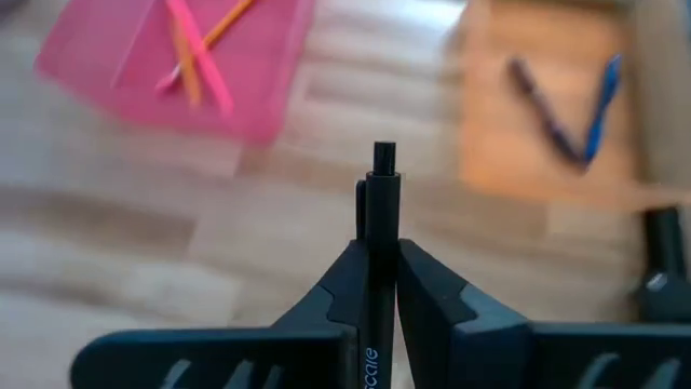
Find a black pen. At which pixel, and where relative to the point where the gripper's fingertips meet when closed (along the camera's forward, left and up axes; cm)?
[380, 231], offset (-0.9, 0.2, 0.8)

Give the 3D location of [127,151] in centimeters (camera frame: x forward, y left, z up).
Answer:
(31.6, 20.3, 4.0)

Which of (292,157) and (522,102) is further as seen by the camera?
(522,102)

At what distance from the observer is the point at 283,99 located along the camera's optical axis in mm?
343

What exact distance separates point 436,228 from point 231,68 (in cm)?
25.3

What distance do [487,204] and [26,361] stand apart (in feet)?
1.279

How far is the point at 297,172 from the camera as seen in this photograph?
1.051 feet

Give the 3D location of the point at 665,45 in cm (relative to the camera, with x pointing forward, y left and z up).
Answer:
(33.2, -30.0, 14.3)

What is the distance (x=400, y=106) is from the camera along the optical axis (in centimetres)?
34.9

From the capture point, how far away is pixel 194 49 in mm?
352

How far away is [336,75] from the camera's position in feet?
1.168

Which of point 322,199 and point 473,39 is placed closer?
point 322,199

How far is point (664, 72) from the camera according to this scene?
33.0 centimetres

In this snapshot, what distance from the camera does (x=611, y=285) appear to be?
0.305 metres

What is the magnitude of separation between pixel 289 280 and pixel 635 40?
431 millimetres

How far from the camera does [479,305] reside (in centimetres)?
6.7

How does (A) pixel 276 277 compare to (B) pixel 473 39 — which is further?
(B) pixel 473 39

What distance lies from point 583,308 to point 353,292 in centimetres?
31.1
